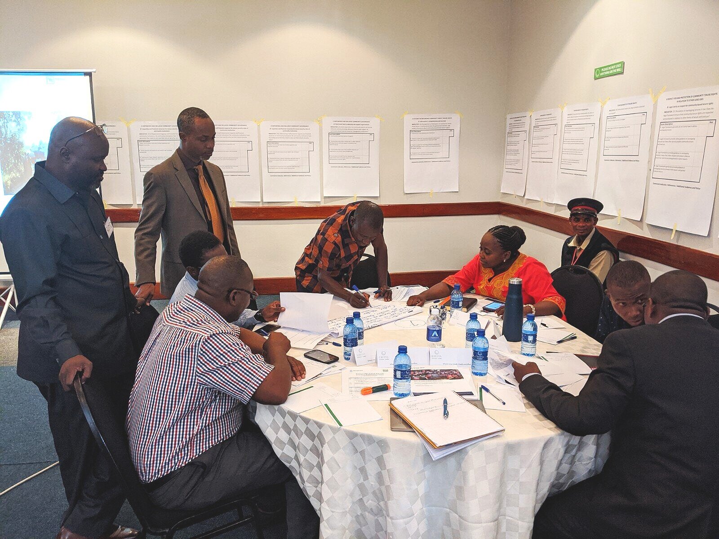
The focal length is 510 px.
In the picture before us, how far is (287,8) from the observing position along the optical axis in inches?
188

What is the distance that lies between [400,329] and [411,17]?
3730 mm

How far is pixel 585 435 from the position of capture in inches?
61.2

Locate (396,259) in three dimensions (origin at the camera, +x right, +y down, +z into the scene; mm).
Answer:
(399, -109, 5469)

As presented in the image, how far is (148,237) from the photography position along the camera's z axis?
308 centimetres

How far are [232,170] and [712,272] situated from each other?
13.2 ft

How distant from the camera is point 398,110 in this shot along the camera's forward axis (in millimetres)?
5117

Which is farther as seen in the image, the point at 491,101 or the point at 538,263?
the point at 491,101

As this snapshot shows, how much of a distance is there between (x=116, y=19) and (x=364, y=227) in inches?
138

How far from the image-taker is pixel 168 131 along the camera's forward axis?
4840 mm

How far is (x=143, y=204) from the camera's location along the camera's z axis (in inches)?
120

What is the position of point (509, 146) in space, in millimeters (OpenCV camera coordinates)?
(1540, -1267, 5219)

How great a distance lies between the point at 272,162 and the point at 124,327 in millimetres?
3101

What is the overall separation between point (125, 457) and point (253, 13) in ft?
14.3

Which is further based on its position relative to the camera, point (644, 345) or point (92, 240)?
point (92, 240)

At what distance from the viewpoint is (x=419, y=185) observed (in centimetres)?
530

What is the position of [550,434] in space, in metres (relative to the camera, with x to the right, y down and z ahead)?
(0.57, 0.49, 1.50)

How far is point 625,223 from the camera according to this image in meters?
3.54

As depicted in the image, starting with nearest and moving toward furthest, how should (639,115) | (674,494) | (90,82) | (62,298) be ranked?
(674,494) → (62,298) → (639,115) → (90,82)

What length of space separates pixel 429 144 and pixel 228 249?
2653mm

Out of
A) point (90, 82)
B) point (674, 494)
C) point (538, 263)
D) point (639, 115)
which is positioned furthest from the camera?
point (90, 82)

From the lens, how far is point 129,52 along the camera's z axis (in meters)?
4.69

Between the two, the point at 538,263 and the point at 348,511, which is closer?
the point at 348,511
